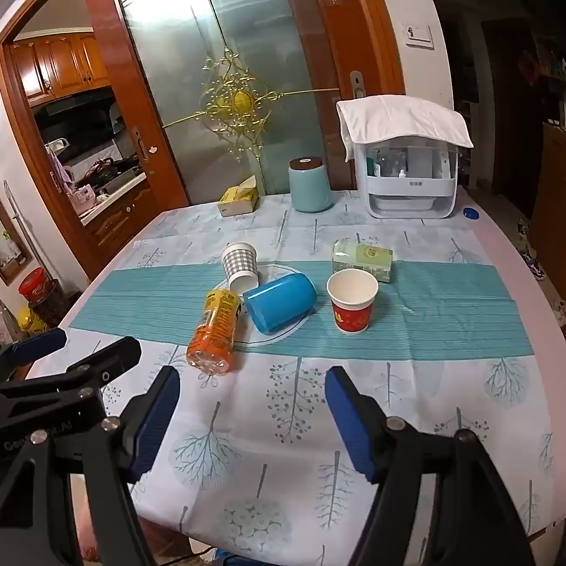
### Sorting the red paper cup at (351, 289) and the orange bottle at (208, 352) by pixel x in descending order, which comes first, the orange bottle at (208, 352) or the red paper cup at (351, 289)? Format: JSON
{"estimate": "the red paper cup"}

### Which direction, as seen by the camera, would carry the orange bottle at (208, 352) toward the red paper cup at (351, 289) rather than away from it: left or right? Format: JSON
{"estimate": "right"}

